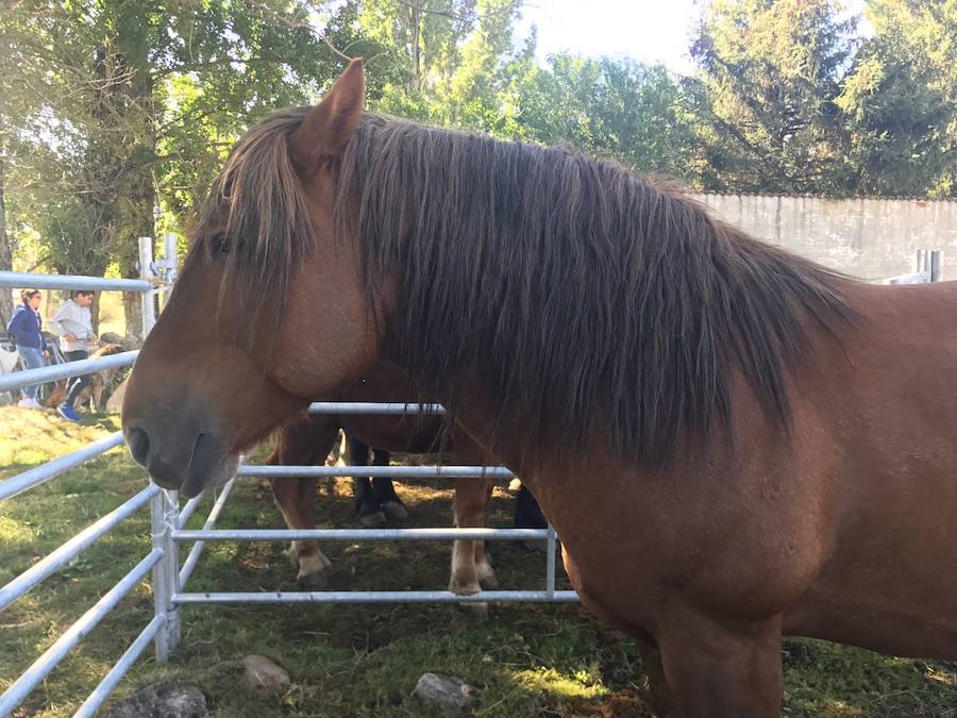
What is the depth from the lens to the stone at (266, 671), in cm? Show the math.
Opposite edges: (241, 670), (291, 679)
Real size across the line of sight ≈ 22.1 cm
Size in the image = √((291 - 241)² + (679 - 670)²) = 51 px
Focal length ≈ 600 px
Distance = focal length · real size / size in the image = 600 · 22.1 / 51 = 260.0 cm
